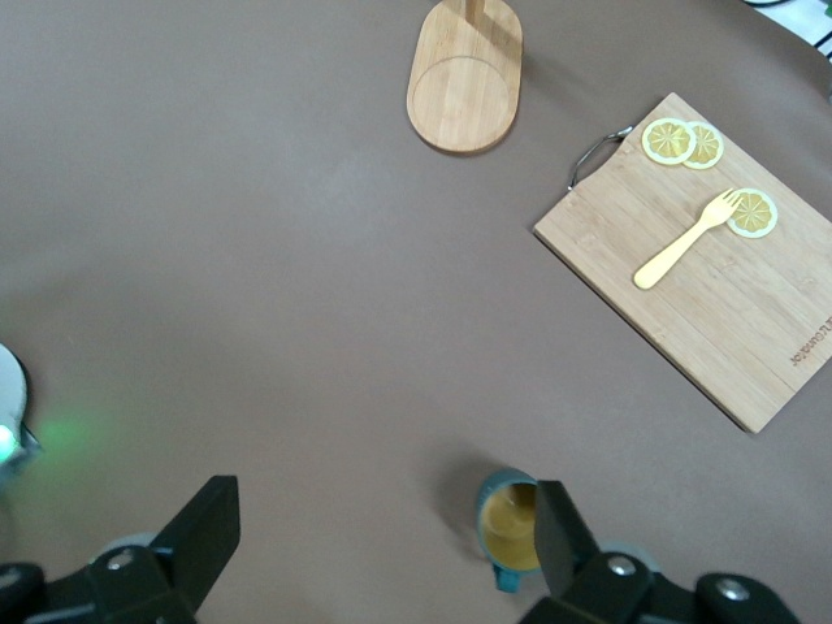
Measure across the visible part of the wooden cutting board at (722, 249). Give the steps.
Physical span ≈ 24.2 cm
Edges: (642, 335), (784, 184)
Span in pixels = sqrt((784 - 642)^2 + (335 - 184)^2) = 207 px
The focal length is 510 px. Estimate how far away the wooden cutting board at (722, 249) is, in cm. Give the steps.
Depth = focal length * physical span / span in pixels = 510 * 24.2 / 207 = 59.6 cm
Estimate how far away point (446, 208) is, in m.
0.611
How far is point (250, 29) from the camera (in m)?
0.665
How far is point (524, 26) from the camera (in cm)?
64.1
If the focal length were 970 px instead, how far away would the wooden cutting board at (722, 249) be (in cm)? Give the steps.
Depth = focal length * physical span / span in pixels = 970 * 24.2 / 207 = 113.4 cm
